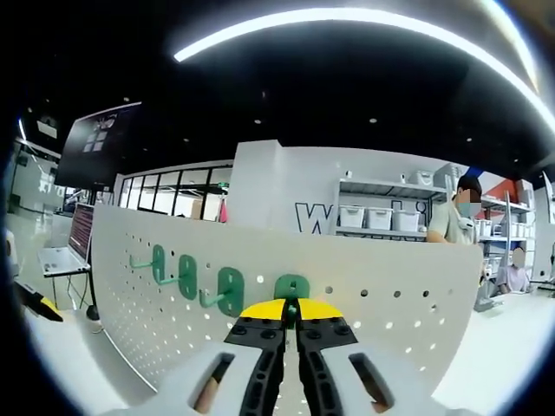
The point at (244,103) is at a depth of 217 cm.
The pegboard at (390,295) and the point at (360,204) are 247 cm apart.
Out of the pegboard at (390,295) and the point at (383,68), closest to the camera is the pegboard at (390,295).
